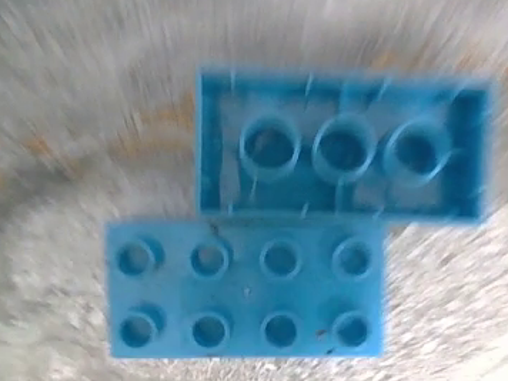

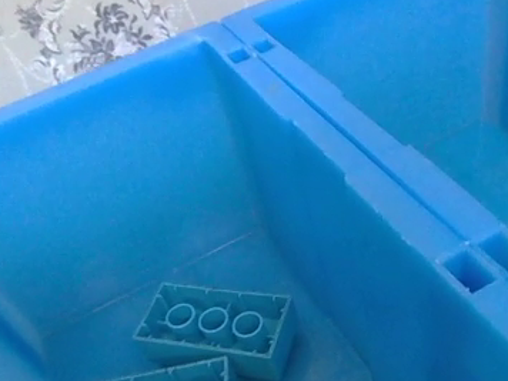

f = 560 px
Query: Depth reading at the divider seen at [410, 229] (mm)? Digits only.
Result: 135
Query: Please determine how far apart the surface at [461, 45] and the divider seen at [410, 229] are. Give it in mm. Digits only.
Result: 193
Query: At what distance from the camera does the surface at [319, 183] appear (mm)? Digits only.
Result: 180
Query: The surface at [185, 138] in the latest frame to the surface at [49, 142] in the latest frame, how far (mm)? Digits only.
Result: 56
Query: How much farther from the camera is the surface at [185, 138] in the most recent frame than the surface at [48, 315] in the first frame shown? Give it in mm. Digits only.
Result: 110
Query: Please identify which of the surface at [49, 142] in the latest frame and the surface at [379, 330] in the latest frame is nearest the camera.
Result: surface at [379, 330] in the latest frame
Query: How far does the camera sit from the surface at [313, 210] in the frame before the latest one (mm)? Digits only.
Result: 123
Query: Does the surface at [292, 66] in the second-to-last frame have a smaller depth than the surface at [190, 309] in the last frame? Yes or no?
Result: yes
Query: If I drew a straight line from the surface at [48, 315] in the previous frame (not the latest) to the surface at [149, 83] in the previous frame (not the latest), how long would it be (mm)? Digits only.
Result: 65
